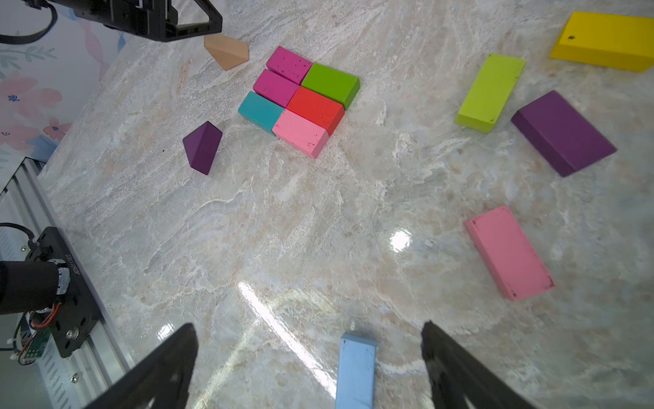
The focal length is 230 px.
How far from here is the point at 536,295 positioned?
0.171 metres

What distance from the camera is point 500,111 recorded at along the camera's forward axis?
0.635ft

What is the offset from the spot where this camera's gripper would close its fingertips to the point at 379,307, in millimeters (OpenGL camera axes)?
(58, -34, -107)

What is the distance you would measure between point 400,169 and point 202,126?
23.4 cm

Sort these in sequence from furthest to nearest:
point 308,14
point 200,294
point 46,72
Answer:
point 46,72, point 308,14, point 200,294

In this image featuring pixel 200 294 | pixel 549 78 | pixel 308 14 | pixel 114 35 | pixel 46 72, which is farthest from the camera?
pixel 114 35

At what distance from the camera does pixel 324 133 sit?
0.242 m

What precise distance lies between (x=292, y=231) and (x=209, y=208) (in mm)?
116

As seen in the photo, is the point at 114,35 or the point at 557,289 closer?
the point at 557,289

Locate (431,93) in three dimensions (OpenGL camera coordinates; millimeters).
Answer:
(120, 104, -230)

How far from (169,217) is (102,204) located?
0.143m

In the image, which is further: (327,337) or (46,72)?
(46,72)

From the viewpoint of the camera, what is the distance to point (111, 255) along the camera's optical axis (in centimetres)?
32.2

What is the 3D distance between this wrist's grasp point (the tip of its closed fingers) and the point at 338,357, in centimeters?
13.5

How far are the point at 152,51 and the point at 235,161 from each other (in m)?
0.295

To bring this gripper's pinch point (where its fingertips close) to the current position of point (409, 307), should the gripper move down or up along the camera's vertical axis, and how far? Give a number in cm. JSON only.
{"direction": "down", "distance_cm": 3.2}

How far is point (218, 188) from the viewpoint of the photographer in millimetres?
289

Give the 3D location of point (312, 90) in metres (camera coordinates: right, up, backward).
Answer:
(0.000, 0.120, -0.260)

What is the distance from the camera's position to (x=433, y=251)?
199 millimetres

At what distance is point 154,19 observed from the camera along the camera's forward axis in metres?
0.193

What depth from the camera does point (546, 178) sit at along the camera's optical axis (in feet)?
0.607

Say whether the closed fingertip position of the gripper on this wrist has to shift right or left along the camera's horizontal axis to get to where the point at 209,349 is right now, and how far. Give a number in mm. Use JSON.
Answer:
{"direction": "left", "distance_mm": 110}

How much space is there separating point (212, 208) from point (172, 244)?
70 mm

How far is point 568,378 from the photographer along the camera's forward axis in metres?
0.157

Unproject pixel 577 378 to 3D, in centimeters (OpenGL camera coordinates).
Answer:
(18.0, -11.0, -15.6)

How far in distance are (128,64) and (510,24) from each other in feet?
1.866

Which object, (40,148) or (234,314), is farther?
(40,148)
